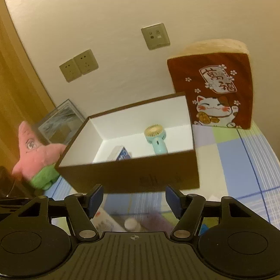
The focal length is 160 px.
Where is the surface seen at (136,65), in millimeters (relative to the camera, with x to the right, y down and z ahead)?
(-11, -288, 578)

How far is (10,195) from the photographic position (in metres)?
0.325

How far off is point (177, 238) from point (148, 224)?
0.881 feet

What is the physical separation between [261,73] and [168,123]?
48.2 centimetres

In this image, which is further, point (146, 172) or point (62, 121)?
point (62, 121)

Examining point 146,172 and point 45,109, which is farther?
point 45,109

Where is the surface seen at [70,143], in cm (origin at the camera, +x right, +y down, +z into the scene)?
(-20.6, 0.8, 44.9)

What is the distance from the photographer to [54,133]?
625 millimetres

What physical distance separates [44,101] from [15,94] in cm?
16.7

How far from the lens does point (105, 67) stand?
592mm

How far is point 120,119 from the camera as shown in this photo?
0.536 meters

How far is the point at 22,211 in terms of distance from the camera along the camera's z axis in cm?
6.0

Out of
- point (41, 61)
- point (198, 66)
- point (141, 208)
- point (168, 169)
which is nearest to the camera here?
point (168, 169)

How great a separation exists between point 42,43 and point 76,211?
2.512 ft

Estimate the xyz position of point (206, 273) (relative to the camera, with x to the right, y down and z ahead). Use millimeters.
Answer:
(21, 41, 34)

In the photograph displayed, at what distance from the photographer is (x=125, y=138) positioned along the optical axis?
56.9cm

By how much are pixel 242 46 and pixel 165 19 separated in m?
0.287

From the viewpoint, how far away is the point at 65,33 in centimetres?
50.4

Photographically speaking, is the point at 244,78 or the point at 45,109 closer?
the point at 244,78

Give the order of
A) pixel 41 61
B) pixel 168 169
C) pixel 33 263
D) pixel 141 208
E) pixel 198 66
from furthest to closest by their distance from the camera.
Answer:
pixel 41 61, pixel 198 66, pixel 141 208, pixel 168 169, pixel 33 263

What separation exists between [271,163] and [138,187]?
33.0cm

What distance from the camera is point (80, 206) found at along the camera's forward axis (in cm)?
7.7

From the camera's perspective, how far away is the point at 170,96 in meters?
0.456
